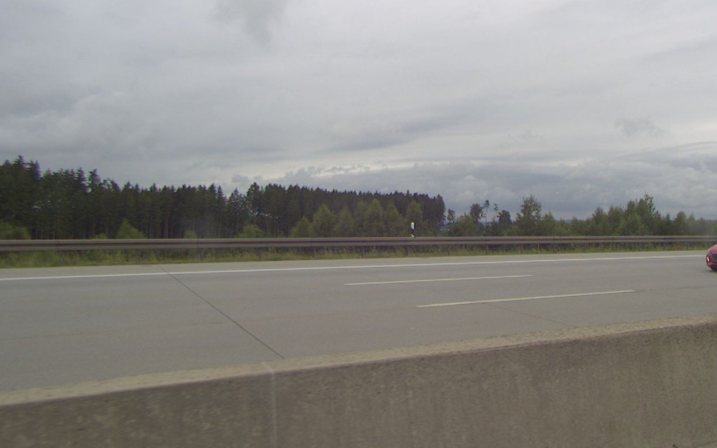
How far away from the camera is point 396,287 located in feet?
42.7

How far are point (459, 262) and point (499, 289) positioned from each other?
20.7ft

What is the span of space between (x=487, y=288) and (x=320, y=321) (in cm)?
508

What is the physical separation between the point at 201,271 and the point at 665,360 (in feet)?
45.5

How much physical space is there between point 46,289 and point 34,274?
315 centimetres

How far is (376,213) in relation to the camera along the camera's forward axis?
79837 millimetres

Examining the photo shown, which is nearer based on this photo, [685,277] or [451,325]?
[451,325]

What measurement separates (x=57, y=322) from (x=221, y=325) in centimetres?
244

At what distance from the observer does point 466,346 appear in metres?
2.45

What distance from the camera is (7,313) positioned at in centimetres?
976

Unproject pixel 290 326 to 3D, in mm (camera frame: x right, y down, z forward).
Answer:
(-1008, 1486, 8897)

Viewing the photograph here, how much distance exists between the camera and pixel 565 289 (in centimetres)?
1293

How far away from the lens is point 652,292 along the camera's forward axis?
12.8m

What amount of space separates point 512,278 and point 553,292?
100 inches

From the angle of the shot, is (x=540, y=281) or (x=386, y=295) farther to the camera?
(x=540, y=281)

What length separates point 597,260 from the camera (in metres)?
20.8

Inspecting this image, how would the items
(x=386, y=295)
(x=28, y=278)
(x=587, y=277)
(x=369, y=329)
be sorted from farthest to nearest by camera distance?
1. (x=587, y=277)
2. (x=28, y=278)
3. (x=386, y=295)
4. (x=369, y=329)

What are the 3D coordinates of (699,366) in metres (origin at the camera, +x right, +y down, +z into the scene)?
(1.89, 0.76, 3.05)

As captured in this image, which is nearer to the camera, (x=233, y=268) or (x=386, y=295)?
(x=386, y=295)

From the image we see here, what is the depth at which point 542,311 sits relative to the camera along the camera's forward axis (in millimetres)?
10232

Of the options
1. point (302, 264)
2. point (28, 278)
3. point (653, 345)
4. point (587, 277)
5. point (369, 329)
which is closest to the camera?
point (653, 345)

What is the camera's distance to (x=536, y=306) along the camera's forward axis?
10715mm

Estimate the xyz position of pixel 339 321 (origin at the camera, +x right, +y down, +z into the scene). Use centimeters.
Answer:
(-27, 146, 910)
